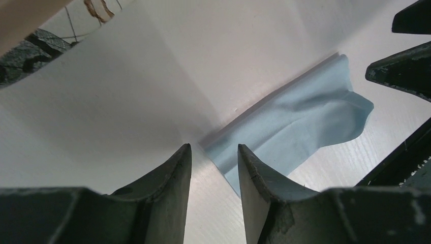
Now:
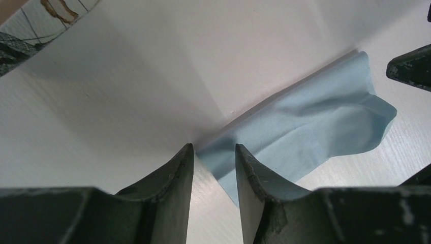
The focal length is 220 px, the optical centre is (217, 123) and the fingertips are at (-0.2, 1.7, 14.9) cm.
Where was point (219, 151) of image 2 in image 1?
[224, 147]
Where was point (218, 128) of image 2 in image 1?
[223, 125]
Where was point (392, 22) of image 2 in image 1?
[363, 30]
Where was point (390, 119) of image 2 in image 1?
[368, 111]
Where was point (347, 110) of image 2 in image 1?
[334, 105]
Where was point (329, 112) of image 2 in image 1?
[319, 107]
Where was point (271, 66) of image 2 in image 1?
[270, 67]
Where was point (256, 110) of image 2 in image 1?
[257, 106]
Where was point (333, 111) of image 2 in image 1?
[322, 106]
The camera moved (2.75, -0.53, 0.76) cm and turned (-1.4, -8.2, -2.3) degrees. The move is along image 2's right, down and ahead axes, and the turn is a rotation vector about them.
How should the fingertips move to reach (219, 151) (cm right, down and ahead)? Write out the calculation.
Match in image 1: (224, 147)
Lens distortion: small
Corrected for the turn = (224, 147) rotated by (1.4, 8.2, 2.3) degrees = (255, 143)
Shift in x = 255 − 219 = 36 px
Pixels from centre = 255 − 217 = 38 px
Depth = (focal length × move right − pixels from centre × move ahead) / shift = (220 × 2.75 − 38 × 0.76) / 36 = (605 − 28.88) / 36 = 576.12 / 36 = 16.0 cm
Right of the camera = (x − centre x) × depth / focal length = (219 − 217) × 16.0 / 220 = 0.1 cm
Down from the camera = (y − centre y) × depth / focal length = (151 − 123) × 16.0 / 220 = 2.0 cm
From the fingertips = (right, down, depth) − fingertips = (0.1, 2.0, 16.0) − (-0.2, 1.7, 14.9) = (0.3, 0.3, 1.1) cm
Between the fingers? yes
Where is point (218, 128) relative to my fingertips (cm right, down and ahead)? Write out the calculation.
Match in image 1: (223, 125)
Lens distortion: small
Corrected for the turn = (223, 125) rotated by (1.4, 8.2, 2.3) degrees = (255, 120)
Shift in x = 255 − 218 = 37 px
Pixels from centre = 255 − 217 = 38 px
Depth = (focal length × move right − pixels from centre × move ahead) / shift = (220 × 2.75 − 38 × 0.76) / 37 = (605 − 28.88) / 37 = 576.12 / 37 = 15.6 cm
Right of the camera = (x − centre x) × depth / focal length = (218 − 217) × 15.6 / 220 = 0.1 cm
Down from the camera = (y − centre y) × depth / focal length = (128 − 123) × 15.6 / 220 = 0.4 cm
From the fingertips = (right, down, depth) − fingertips = (0.1, 0.4, 15.6) − (-0.2, 1.7, 14.9) = (0.3, -1.3, 0.7) cm
Between the fingers? maybe
